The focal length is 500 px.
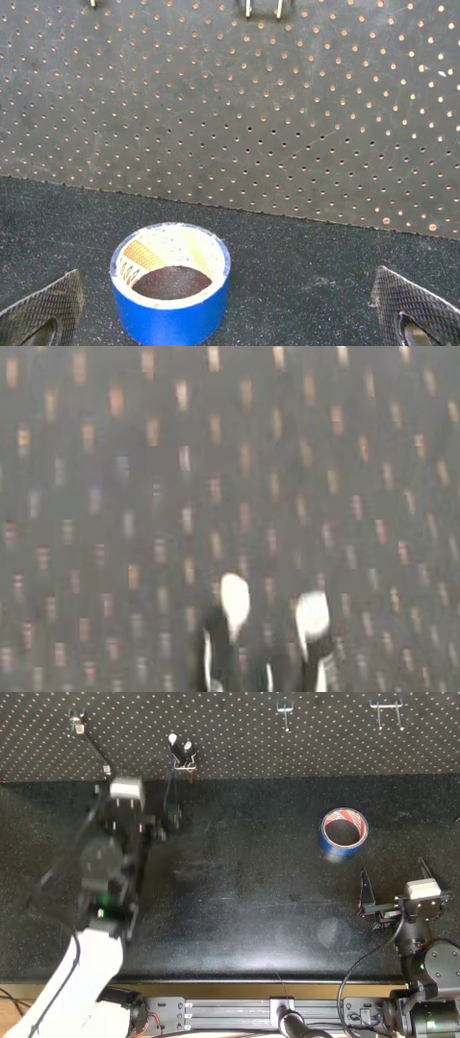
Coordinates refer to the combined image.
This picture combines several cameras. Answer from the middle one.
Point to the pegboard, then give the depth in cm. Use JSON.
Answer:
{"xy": [454, 428], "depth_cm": 22.7}

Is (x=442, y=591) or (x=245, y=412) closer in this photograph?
(x=245, y=412)

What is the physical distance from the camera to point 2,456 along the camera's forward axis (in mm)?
188

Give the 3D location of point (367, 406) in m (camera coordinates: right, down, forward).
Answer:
(0.055, -0.046, 0.216)

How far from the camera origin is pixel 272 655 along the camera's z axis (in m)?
0.244

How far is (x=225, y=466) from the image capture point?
0.210m

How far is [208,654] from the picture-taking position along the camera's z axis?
0.236 meters

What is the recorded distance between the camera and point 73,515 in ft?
0.656

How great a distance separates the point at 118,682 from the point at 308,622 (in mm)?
96

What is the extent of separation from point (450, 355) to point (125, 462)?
0.451ft

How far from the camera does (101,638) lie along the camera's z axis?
8.73 inches

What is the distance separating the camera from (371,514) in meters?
0.230

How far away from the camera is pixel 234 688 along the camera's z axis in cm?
24.6

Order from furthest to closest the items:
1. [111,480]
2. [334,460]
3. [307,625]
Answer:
[307,625] > [334,460] > [111,480]

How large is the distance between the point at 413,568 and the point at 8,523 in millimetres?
183

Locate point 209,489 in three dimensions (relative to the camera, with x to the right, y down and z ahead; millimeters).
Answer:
(-9, -12, 211)

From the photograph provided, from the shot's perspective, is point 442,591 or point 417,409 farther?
point 442,591

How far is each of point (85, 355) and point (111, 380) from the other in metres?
0.013
